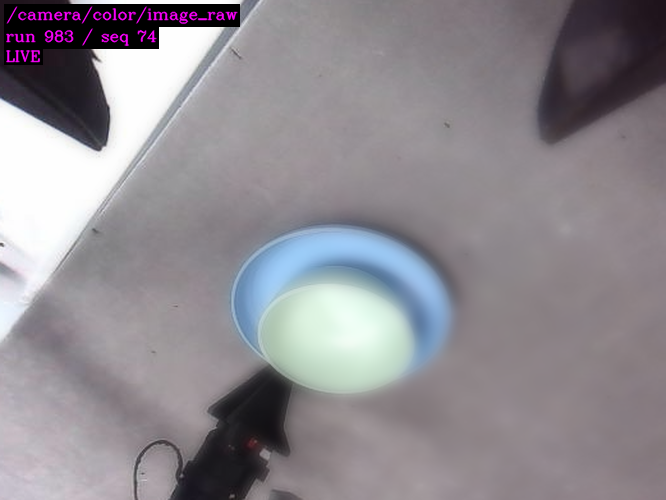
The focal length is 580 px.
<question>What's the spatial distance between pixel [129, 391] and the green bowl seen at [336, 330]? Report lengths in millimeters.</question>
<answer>The real-world distance between pixel [129, 391] and the green bowl seen at [336, 330] is approximately 284 millimeters.</answer>
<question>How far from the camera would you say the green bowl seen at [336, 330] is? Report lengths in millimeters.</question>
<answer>In camera coordinates, the green bowl seen at [336, 330] has a depth of 557 millimeters.</answer>
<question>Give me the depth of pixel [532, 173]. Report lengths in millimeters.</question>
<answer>From the viewpoint of this photo, pixel [532, 173] is 447 millimeters away.</answer>
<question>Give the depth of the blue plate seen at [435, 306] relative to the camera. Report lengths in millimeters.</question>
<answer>The distance from the camera to the blue plate seen at [435, 306] is 522 millimeters.</answer>
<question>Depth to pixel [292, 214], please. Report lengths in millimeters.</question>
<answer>The scene depth at pixel [292, 214] is 494 millimeters.</answer>
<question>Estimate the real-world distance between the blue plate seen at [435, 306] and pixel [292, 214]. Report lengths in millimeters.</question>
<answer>A string stretched from the blue plate seen at [435, 306] to pixel [292, 214] would measure 153 millimeters.</answer>
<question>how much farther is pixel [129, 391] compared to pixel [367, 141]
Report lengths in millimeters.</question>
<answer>The front-to-back separation from pixel [367, 141] back to pixel [129, 391] is 230 millimeters.</answer>
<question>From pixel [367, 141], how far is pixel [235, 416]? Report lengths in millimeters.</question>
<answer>The real-world distance between pixel [367, 141] and pixel [235, 416] is approximately 288 millimeters.</answer>
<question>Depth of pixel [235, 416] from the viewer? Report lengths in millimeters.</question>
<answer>Pixel [235, 416] is at a depth of 547 millimeters.</answer>
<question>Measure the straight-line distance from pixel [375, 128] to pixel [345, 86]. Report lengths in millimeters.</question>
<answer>The 3D distance between pixel [375, 128] and pixel [345, 86] comes to 39 millimeters.</answer>
